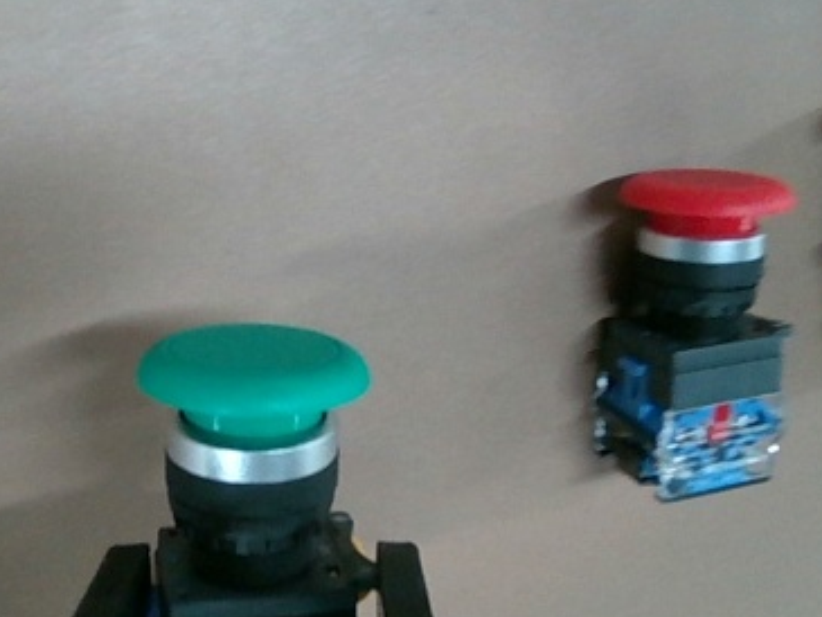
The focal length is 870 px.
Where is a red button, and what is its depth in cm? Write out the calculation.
Position in the image: (710, 206)
Edges: (629, 204), (793, 204)
Apparent span = 793 - 629 = 164 px
Real span: about 3.5 cm
Distance = focal length * real span / apparent span = 870 * 3.5 / 164 = 18.6 cm
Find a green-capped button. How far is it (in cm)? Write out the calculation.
Position in the image: (255, 386)
Edges: (140, 386), (368, 386)
Apparent span = 368 - 140 = 228 px
Real span: about 3.6 cm
Distance = focal length * real span / apparent span = 870 * 3.6 / 228 = 13.7 cm
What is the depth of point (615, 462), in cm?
22.3
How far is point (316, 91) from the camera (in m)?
0.190
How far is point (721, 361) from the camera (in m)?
0.201
